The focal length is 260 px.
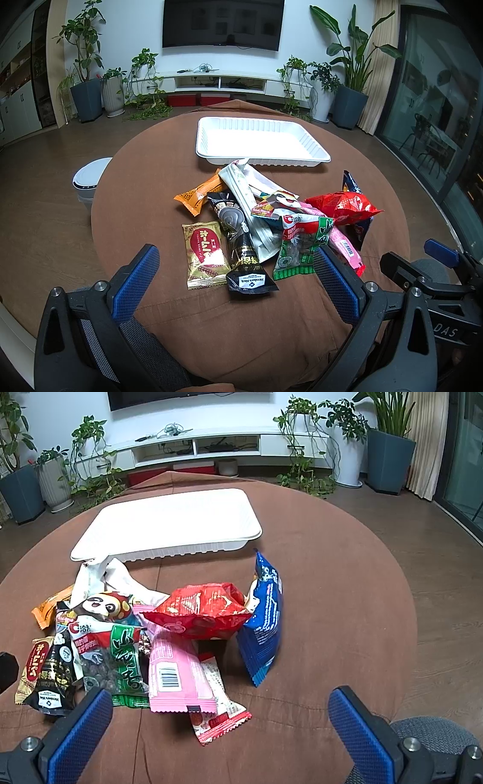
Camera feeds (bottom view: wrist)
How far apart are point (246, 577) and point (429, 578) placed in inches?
52.86

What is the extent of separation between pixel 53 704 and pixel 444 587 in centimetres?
162.0

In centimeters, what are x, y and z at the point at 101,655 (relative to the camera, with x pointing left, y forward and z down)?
(11.1, 18.3, 5.2)

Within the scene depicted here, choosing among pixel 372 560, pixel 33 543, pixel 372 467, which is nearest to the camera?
pixel 372 560

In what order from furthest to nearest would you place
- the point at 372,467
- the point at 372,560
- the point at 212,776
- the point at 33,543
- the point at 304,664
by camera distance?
1. the point at 372,467
2. the point at 33,543
3. the point at 372,560
4. the point at 304,664
5. the point at 212,776

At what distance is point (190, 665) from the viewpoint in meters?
0.193

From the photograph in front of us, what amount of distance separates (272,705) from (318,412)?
7.825ft

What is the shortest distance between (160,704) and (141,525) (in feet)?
1.173

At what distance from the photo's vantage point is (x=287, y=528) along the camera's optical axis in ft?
1.449

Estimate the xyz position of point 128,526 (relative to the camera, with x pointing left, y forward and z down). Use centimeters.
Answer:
(19.9, 43.4, -11.4)

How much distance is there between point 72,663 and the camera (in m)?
0.205

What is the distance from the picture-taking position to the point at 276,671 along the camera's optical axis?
9.11 inches

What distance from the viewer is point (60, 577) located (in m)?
0.357

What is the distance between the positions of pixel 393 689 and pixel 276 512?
376mm

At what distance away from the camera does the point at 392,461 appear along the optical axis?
183.2cm

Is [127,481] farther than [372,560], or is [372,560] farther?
[127,481]

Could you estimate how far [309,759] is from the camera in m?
0.166

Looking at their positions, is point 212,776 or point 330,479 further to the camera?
point 330,479

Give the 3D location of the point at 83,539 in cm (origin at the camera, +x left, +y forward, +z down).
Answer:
(25.4, 36.7, -8.4)

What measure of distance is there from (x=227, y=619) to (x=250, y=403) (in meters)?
2.358

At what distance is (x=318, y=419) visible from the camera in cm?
180.7

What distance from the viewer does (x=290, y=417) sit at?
5.743 feet

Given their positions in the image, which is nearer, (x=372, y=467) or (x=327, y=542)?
(x=327, y=542)
